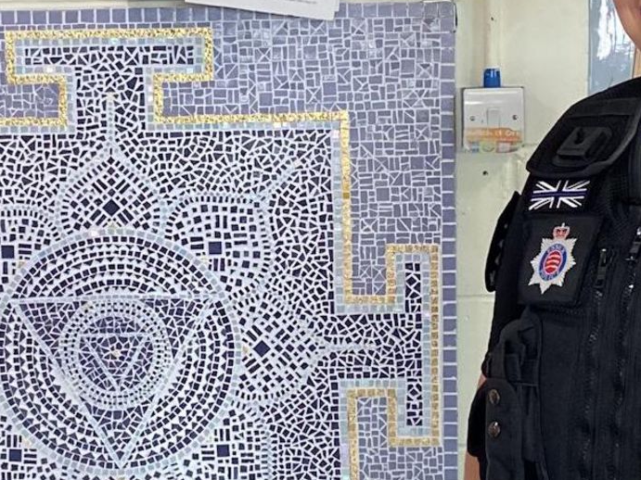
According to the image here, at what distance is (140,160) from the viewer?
2.09m

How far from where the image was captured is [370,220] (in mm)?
2085

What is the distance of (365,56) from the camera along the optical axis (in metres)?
2.07

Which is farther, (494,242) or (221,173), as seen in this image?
(221,173)

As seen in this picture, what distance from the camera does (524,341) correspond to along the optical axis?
1506 mm

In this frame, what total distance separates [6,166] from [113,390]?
0.35m

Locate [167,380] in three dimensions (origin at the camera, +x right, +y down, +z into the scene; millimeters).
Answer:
(-219, 201, 2113)

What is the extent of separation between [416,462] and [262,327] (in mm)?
292

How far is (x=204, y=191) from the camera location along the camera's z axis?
82.2 inches

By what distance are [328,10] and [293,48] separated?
0.23ft

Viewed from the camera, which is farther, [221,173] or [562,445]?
[221,173]

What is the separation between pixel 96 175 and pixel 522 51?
616mm

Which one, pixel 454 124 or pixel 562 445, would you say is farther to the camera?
pixel 454 124

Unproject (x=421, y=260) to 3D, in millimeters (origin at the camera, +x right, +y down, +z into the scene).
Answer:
(140, 30, 2085)

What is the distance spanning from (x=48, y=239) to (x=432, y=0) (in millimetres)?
629

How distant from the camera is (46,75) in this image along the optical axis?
6.81 ft

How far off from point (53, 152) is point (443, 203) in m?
0.55

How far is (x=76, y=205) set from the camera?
6.88 ft

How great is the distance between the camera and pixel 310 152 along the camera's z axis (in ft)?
6.83

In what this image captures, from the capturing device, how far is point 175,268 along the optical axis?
2098 millimetres

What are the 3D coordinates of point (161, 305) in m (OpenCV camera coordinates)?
(-0.23, 0.09, 2.10)
